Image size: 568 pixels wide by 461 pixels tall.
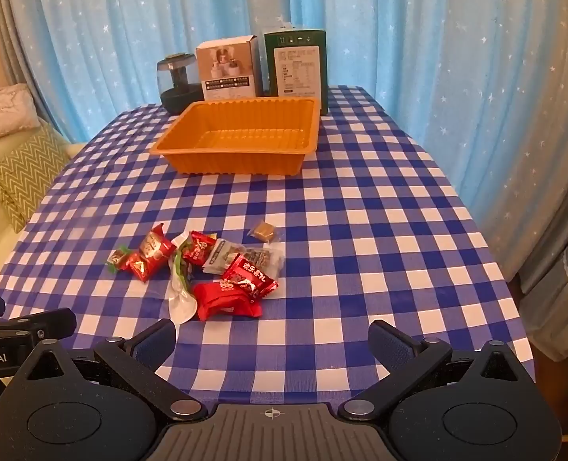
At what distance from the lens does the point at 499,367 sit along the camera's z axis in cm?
6.4

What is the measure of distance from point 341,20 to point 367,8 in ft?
0.294

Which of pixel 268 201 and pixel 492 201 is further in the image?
pixel 492 201

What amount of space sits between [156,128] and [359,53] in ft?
2.054

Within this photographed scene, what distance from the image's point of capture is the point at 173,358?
0.862 feet

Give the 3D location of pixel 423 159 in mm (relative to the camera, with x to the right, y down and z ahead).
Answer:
(261, -136, 500)

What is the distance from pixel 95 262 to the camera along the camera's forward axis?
14.33 inches

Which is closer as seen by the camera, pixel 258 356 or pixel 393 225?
pixel 258 356

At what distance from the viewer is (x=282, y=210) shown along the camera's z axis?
416 millimetres

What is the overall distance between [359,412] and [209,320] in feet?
0.873

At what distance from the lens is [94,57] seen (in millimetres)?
931

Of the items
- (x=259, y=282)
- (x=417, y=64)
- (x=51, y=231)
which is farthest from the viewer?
(x=417, y=64)

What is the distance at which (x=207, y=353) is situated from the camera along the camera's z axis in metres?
0.267

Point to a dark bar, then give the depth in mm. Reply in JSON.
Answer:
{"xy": [244, 256], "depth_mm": 330}

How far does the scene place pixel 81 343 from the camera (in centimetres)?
27.0

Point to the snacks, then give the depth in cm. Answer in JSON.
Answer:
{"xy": [220, 258], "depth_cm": 33.3}

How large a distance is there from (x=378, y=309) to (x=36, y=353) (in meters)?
0.294

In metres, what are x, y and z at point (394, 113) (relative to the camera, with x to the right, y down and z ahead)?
(0.383, -0.410, 0.918)

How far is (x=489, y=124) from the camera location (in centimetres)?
78.3
